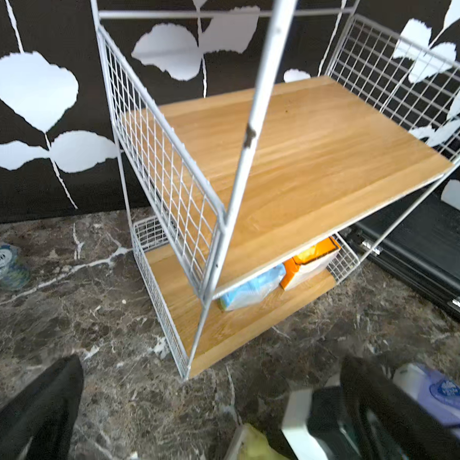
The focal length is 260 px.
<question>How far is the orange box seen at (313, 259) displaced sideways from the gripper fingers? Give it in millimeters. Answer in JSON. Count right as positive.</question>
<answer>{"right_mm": 142}</answer>
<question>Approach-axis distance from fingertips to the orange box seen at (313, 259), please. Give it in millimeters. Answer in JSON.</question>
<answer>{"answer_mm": 252}</answer>
